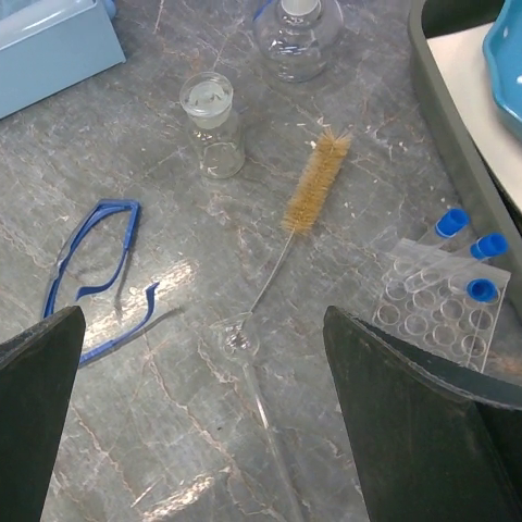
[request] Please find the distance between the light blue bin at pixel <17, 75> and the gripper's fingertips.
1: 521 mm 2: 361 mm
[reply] 2
